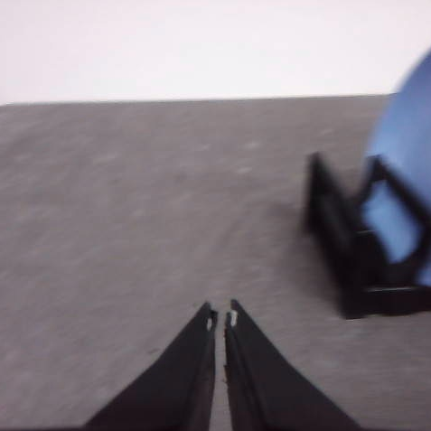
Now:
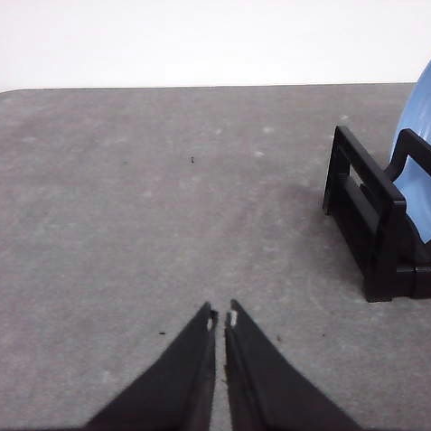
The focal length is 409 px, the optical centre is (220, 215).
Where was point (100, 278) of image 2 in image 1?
[95, 298]
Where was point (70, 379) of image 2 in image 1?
[69, 396]
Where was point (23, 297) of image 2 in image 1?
[22, 317]
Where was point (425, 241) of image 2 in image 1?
[394, 262]
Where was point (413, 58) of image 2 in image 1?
[392, 73]
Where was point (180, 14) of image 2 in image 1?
[168, 32]
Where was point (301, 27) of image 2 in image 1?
[285, 44]
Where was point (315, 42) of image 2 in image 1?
[299, 58]
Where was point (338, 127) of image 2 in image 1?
[316, 154]
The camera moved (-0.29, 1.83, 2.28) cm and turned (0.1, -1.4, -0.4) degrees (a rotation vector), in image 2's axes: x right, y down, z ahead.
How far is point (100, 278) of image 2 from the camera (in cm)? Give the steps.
Match in image 1: (95, 298)
Lens distortion: small
Corrected for the turn = (95, 298) rotated by (-0.1, 1.4, 0.4) degrees = (105, 297)
Shift in y = 297 - 278 = 19 px
Pixels from centre = 297 - 215 = 82 px
Depth = (focal length × move down - pixels from centre × move ahead) / shift = (409 × 1.83 - 82 × 2.28) / 19 = (748.47 - 186.96) / 19 = 561.51 / 19 = 29.6 cm
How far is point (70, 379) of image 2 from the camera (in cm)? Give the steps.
Match in image 1: (69, 396)
Lens distortion: small
Corrected for the turn = (69, 396) rotated by (-0.1, 1.4, 0.4) degrees = (79, 394)
Shift in y = 394 - 379 = 15 px
Pixels from centre = 394 - 215 = 179 px
Depth = (focal length × move down - pixels from centre × move ahead) / shift = (409 × 1.83 - 179 × 2.28) / 15 = (748.47 - 408.12) / 15 = 340.35 / 15 = 22.7 cm
